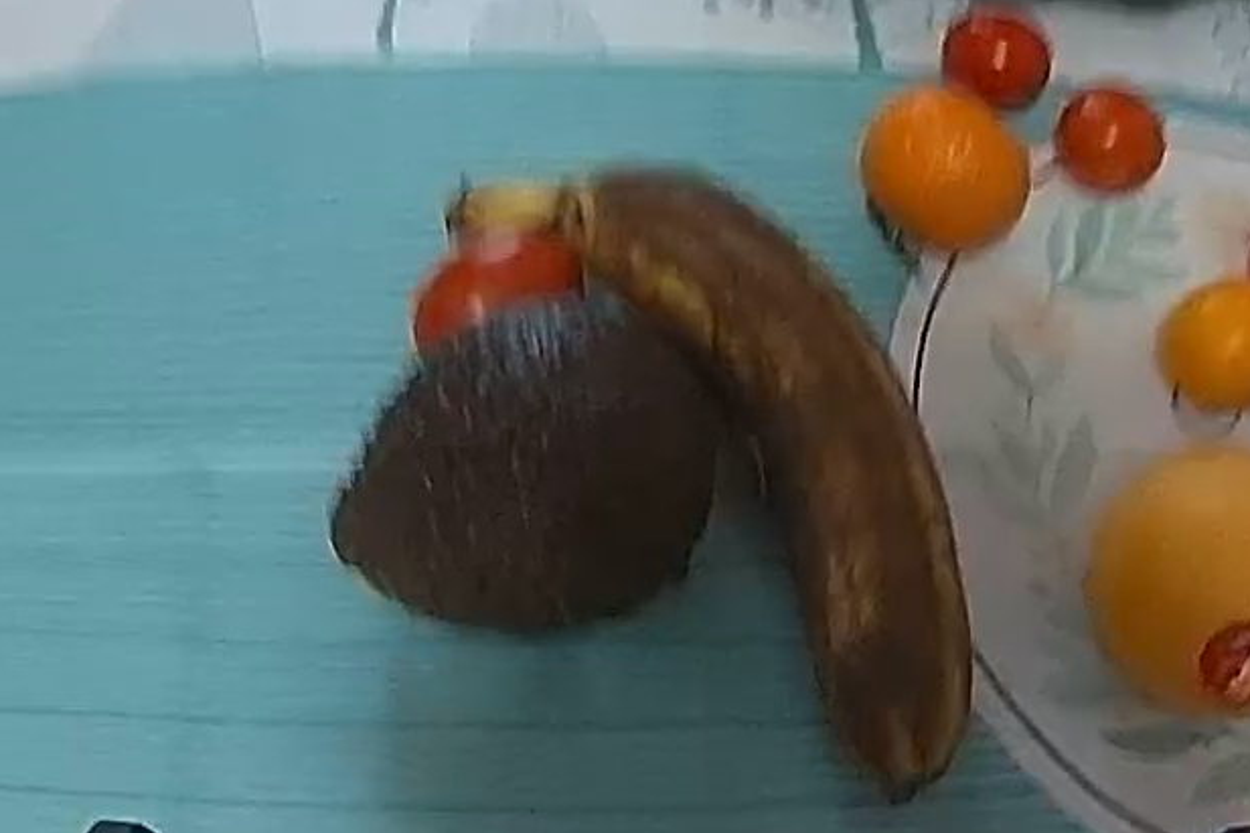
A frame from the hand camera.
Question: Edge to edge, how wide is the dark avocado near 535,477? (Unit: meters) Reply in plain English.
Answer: The true width of the dark avocado near 535,477 is 0.059 meters.

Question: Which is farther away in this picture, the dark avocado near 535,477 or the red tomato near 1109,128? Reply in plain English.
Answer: From the camera's viewpoint, the farther of the dark avocado near 535,477 and the red tomato near 1109,128 is the red tomato.

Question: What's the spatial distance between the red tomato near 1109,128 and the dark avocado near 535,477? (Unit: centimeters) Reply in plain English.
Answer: The direct distance between the red tomato near 1109,128 and the dark avocado near 535,477 works out to 17.7 centimeters.

